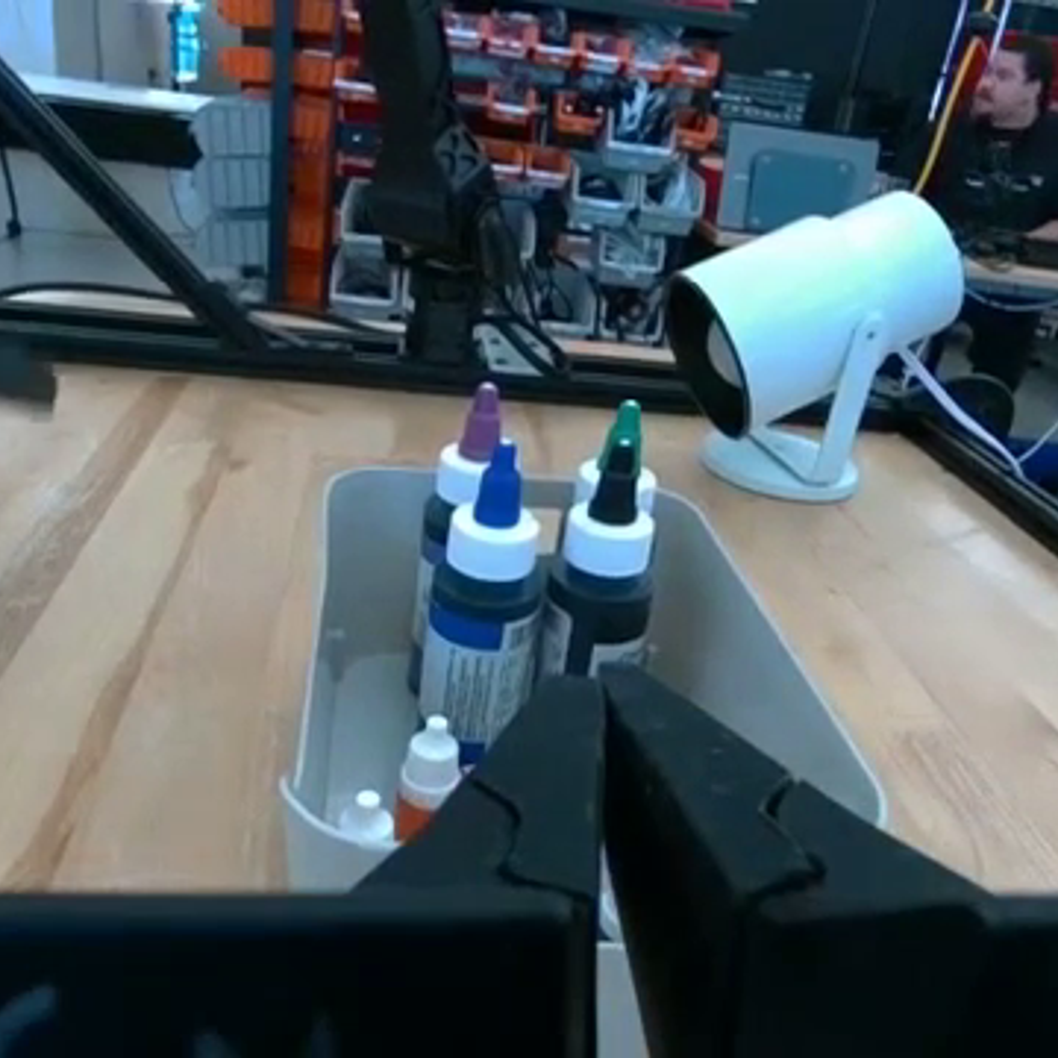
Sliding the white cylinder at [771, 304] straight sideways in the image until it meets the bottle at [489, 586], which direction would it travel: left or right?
Left
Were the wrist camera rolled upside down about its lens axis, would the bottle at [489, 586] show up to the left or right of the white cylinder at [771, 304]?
Right
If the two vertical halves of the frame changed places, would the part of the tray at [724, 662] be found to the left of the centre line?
Yes
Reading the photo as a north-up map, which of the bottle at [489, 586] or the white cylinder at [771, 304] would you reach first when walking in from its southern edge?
The bottle
